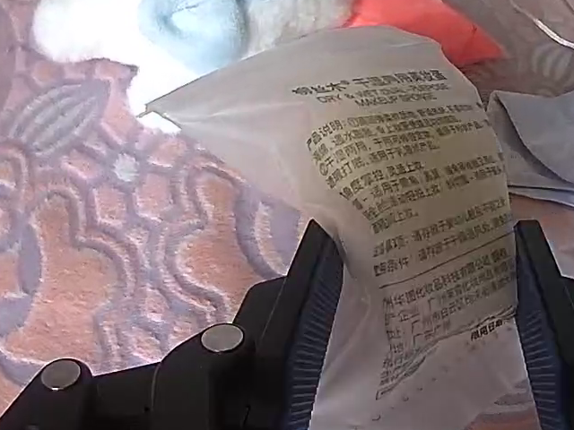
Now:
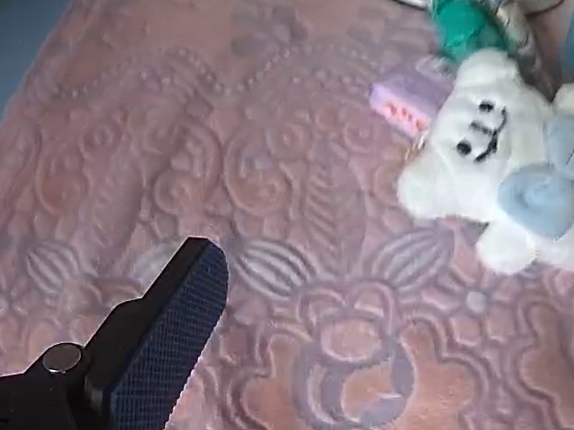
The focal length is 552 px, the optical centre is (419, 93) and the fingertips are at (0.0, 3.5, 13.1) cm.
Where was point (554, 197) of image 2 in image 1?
[210, 19]
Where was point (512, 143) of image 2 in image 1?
out of view
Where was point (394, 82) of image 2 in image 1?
out of view
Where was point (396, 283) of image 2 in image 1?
[34, 148]
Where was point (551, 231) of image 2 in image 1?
[206, 64]
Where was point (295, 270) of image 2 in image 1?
out of view
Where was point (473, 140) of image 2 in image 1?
out of view
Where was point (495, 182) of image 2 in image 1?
[136, 3]
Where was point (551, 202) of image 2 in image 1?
[205, 26]
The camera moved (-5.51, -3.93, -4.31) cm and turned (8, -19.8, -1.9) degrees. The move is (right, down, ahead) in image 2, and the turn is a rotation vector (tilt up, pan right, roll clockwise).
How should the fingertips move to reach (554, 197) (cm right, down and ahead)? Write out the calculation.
Match in image 1: (210, 19)
Lens distortion: too large to triangulate
Estimated depth ≈ 19.8 cm
Right of the camera ≈ 5.0 cm
Down from the camera ≈ 3.9 cm
Offset = (right, down, depth) − fingertips = (5.0, 3.9, 19.8) − (0.0, 3.5, 13.1) = (5.0, 0.4, 6.7) cm
Between the fingers? no
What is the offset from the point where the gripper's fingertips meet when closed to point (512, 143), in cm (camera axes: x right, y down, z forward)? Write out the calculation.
Match in image 1: out of view, so can't triangulate
Estimated depth ≈ 20.7 cm
Right of the camera = (x − centre x) × depth ÷ focal length = (512 − 419) × 20.7 ÷ 552 = 3.5 cm
Down from the camera = (y − centre y) × depth ÷ focal length = (143 − 93) × 20.7 ÷ 552 = 1.9 cm
Offset = (right, down, depth) − fingertips = (3.5, 1.9, 20.7) − (0.0, 3.5, 13.1) = (3.5, -1.6, 7.6) cm
Between the fingers? no
